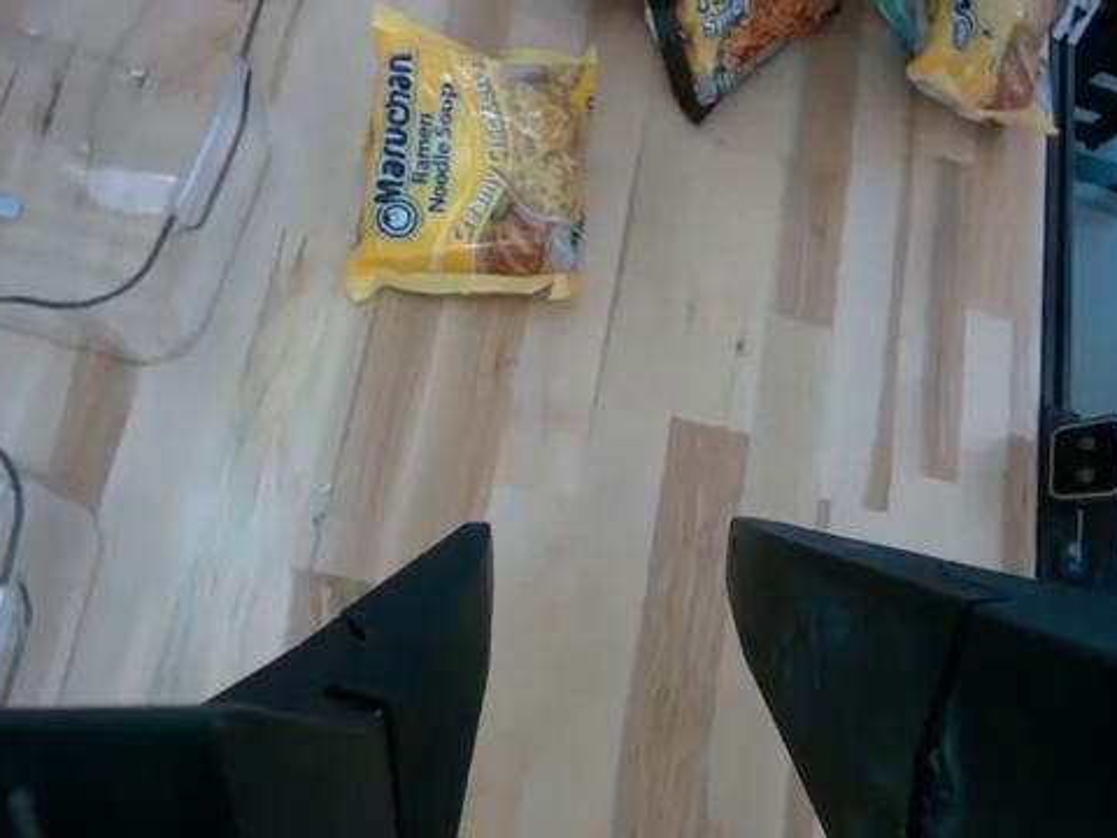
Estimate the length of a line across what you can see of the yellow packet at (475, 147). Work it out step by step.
True size ≈ 12.1 cm
Opposite edges: (461, 291), (485, 57)
Size in the image = √((485 - 461)² + (291 - 57)²) = 235 px
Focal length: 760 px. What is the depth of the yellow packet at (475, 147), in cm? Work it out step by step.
Distance = focal length × true size / size in the image = 760 × 12.1 / 235 = 39.1 cm
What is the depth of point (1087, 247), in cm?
148.0
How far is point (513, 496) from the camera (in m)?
0.381
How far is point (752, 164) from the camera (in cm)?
45.1
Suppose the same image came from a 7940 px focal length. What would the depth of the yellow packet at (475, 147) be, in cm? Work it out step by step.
Distance = focal length × true size / size in the image = 7940 × 12.1 / 235 = 408.8 cm
